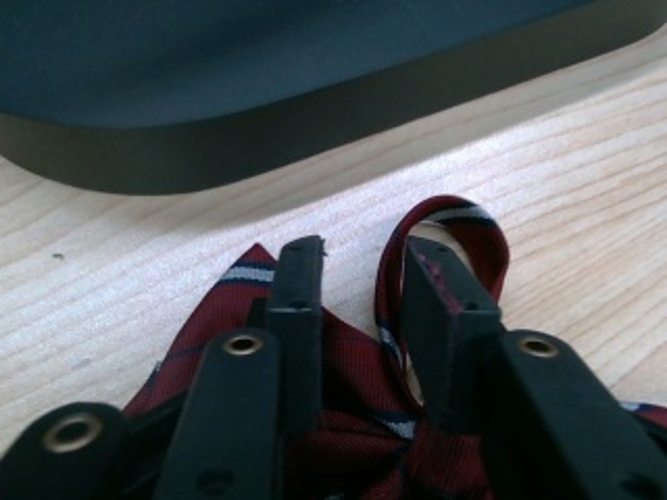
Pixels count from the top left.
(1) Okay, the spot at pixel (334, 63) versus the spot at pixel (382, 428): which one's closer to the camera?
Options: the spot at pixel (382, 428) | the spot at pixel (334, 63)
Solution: the spot at pixel (382, 428)
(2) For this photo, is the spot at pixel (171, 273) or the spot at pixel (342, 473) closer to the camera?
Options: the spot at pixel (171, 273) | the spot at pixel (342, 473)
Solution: the spot at pixel (342, 473)
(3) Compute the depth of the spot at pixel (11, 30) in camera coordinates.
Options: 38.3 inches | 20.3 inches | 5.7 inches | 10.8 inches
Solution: 5.7 inches
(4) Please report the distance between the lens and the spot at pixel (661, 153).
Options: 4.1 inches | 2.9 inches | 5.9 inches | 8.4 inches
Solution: 5.9 inches
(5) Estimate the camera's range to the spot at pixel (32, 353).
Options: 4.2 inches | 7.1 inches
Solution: 4.2 inches
